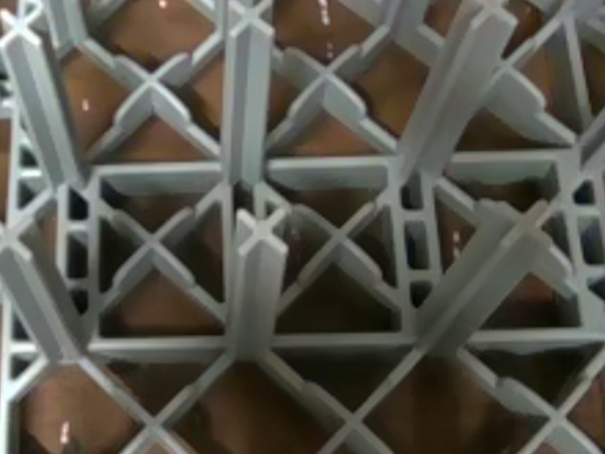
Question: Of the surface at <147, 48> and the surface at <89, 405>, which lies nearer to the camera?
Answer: surface at <89, 405>

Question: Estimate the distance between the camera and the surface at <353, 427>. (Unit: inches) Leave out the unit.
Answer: 9.8

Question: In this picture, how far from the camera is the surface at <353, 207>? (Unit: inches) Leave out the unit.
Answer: 11.1

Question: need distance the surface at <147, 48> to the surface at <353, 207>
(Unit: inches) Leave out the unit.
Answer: 3.5

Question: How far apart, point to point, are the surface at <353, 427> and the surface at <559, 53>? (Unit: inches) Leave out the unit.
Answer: 5.6

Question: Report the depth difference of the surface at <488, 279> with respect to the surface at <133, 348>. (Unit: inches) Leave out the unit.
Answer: -1.5

